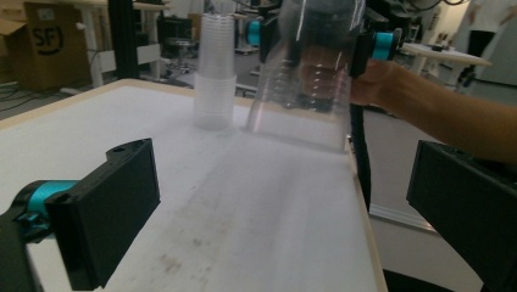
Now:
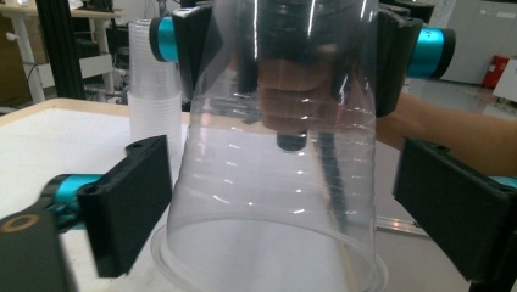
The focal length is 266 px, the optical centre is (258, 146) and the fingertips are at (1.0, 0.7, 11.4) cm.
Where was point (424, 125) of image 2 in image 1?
[438, 106]
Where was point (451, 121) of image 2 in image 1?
[466, 107]
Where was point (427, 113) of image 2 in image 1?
[441, 96]
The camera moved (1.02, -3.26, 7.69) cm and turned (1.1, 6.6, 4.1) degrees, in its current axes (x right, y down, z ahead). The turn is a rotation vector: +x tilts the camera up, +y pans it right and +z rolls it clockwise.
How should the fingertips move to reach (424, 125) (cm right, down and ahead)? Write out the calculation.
Match in image 1: (438, 106)
Lens distortion: small
With the camera's turn undone = (438, 106) rotated by (-1.1, -6.6, -4.1) degrees = (393, 103)
Disparity in x = 393 − 424 = -31 px
Pixels from centre = 393 − 258 = 135 px
Depth = (focal length × move right − pixels from centre × move ahead) ÷ disparity = (266 × 1.02 − 135 × 7.69) ÷ (-31) = (271.32 − 1038.15) ÷ (-31) = -766.83 ÷ (-31) = 24.7 cm
Right of the camera ≈ 15.6 cm
Down from the camera ≈ -1.9 cm
From the fingertips = (right, down, depth) − fingertips = (15.6, -1.9, 24.7) − (1.0, 0.7, 11.4) = (14.6, -2.6, 13.3) cm
Between the fingers? no
